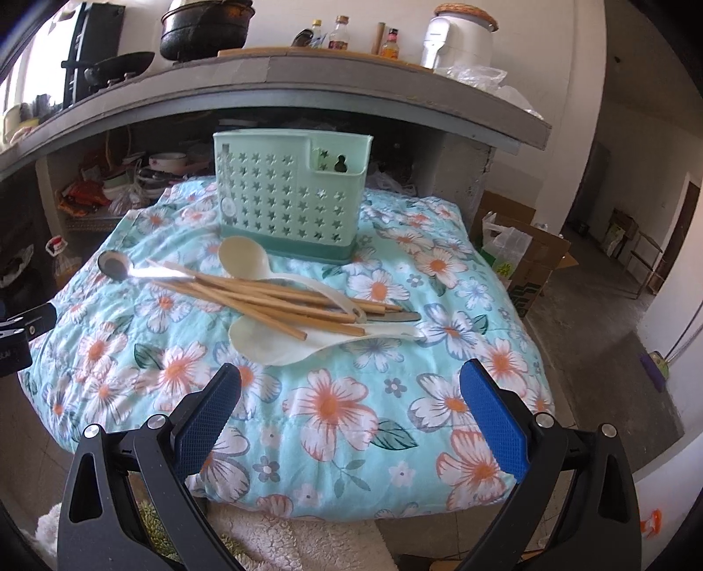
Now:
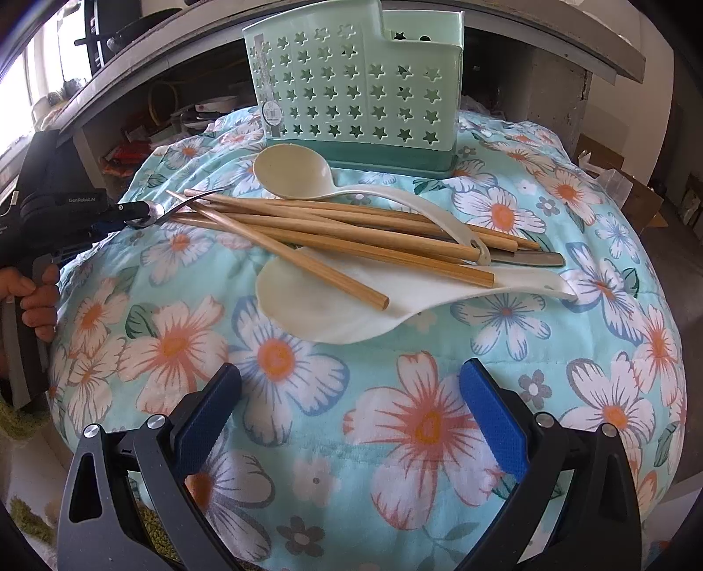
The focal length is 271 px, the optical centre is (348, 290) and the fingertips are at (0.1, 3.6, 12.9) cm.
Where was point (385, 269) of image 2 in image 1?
[303, 324]
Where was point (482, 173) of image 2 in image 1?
[372, 258]
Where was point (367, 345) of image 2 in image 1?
[292, 367]
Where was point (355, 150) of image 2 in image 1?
[285, 243]
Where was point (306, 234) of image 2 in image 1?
[255, 305]
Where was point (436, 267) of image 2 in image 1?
[330, 326]
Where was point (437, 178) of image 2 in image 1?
[339, 264]
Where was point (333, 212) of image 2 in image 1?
[269, 291]
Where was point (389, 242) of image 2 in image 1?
[303, 312]
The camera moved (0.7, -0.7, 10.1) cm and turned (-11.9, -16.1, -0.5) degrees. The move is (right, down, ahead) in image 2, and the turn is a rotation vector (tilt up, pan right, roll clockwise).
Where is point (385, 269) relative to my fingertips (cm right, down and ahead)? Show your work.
Same point in image 1: (303, 324)
Lens distortion: small
With the camera's turn undone = (303, 324) rotated by (11.9, 16.1, 0.5) degrees = (380, 267)
Parallax in x = 380 - 385 = -5 px, too small to triangulate
Depth by eye ≈ 13.1 cm
Right of the camera = (x - centre x) · depth / focal length = (385 - 348) · 13.1 / 271 = 1.8 cm
Down from the camera = (y - centre y) · depth / focal length = (269 - 290) · 13.1 / 271 = -1.0 cm
From the fingertips = (right, down, depth) - fingertips = (1.8, -1.0, 13.1) - (0.1, 3.6, 12.9) = (1.7, -4.6, 0.2) cm
If I closed now, would that point be between the fingertips? no
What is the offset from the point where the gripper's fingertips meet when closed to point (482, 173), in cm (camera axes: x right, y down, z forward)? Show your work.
Same point in image 1: (372, 258)
Lens distortion: too large to triangulate
Depth by eye ≈ 18.2 cm
Right of the camera ≈ 10.7 cm
Down from the camera ≈ -9.3 cm
From the fingertips = (right, down, depth) - fingertips = (10.7, -9.3, 18.2) - (0.1, 3.6, 12.9) = (10.6, -12.9, 5.3) cm
If I closed now, would that point be between the fingertips? no
